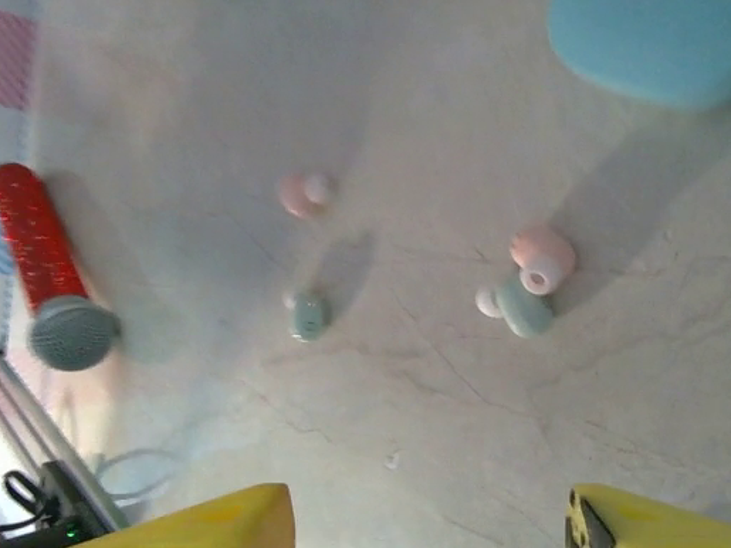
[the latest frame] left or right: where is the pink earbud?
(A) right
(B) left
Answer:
(A) right
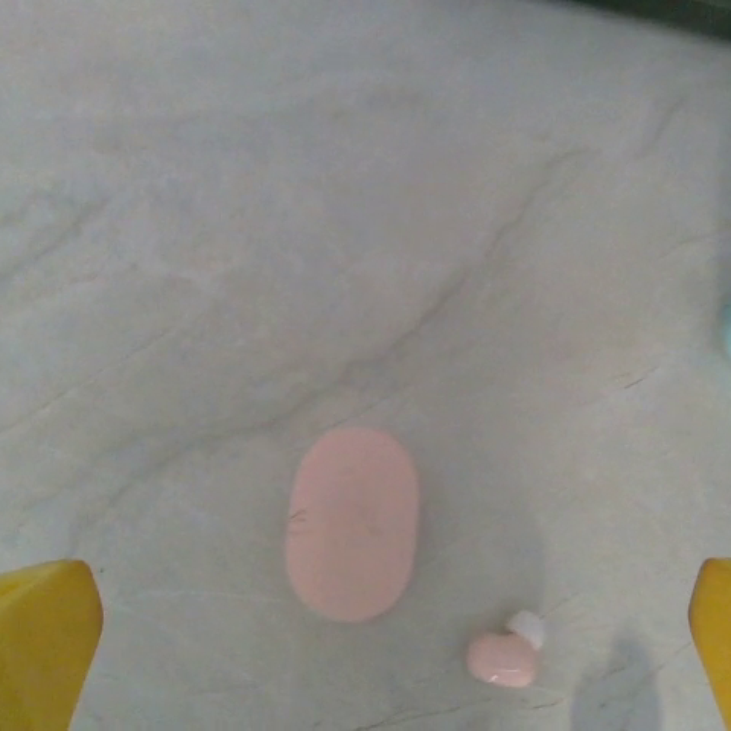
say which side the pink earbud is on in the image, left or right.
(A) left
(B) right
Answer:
(B) right
